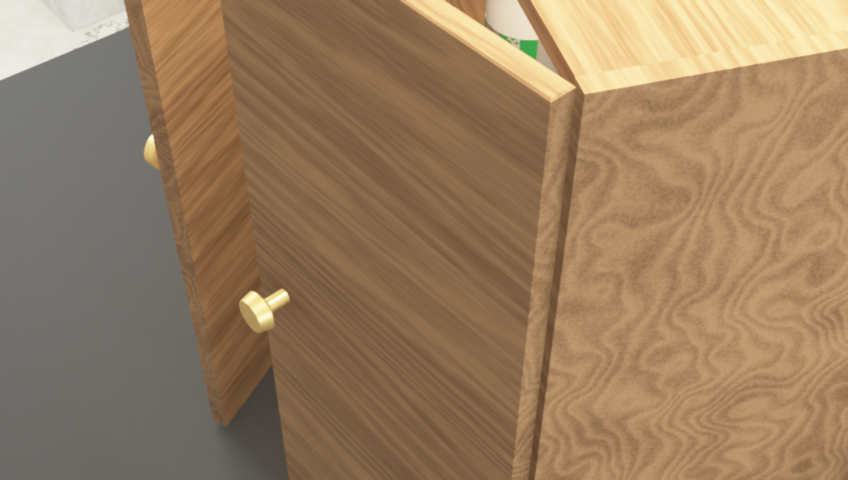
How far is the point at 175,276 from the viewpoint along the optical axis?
1.183 m

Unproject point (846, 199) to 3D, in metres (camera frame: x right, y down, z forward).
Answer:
(0.195, -0.019, 0.546)

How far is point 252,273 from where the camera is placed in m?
0.999

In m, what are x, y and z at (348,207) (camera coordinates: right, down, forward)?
(-0.041, -0.017, 0.636)

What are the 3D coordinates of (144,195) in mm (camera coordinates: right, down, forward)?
(-298, -47, 1263)

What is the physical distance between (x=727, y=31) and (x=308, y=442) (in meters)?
0.512

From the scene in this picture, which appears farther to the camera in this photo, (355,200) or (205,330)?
(205,330)

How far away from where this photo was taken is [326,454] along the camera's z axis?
86.7 cm

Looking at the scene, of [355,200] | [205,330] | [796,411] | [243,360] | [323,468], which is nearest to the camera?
[355,200]

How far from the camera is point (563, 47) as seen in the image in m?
0.476

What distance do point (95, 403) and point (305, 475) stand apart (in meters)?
0.253

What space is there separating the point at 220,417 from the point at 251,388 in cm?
4.3

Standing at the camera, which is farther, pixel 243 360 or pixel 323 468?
pixel 243 360

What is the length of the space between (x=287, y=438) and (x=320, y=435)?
0.241 ft

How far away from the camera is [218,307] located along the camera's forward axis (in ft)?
3.152

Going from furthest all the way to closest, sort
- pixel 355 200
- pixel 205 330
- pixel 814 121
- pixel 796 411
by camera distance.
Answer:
pixel 205 330 > pixel 796 411 > pixel 355 200 > pixel 814 121

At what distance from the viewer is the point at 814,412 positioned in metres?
0.681

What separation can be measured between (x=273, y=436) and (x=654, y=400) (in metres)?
0.505

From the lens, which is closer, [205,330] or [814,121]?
[814,121]

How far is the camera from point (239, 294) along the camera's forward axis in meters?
0.989

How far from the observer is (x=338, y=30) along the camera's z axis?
1.812 feet

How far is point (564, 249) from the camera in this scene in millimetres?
517

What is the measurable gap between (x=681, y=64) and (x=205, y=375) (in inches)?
25.17
